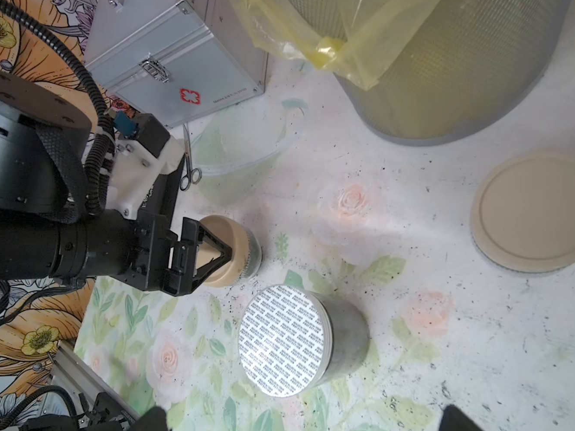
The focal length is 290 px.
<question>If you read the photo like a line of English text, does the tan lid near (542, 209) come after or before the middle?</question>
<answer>after</answer>
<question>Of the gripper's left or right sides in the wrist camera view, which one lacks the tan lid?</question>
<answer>left</answer>
